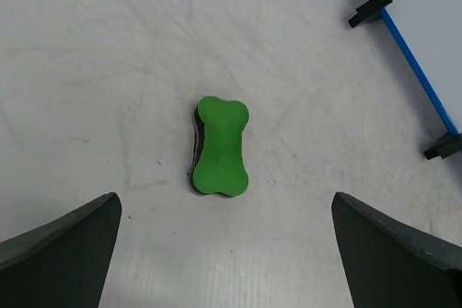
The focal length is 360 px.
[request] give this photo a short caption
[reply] A green bone-shaped item sits on a scuffed pale surface in front of an open gripper.
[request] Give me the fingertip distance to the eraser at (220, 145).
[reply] Roughly 10.9 centimetres.
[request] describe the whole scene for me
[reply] A green, bone-shaped item with a dark side, which looks like an eraser, lies on a pale, smudged surface. Dark gripper fingers come in from the lower left and lower right. At the top right is part of a whitish flat item with a blue edge and black corner pieces.
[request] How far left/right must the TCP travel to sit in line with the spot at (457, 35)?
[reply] Roughly 21.0 centimetres right for the spot at (457, 35).
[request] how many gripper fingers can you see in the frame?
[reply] Two gripper fingers are visible.
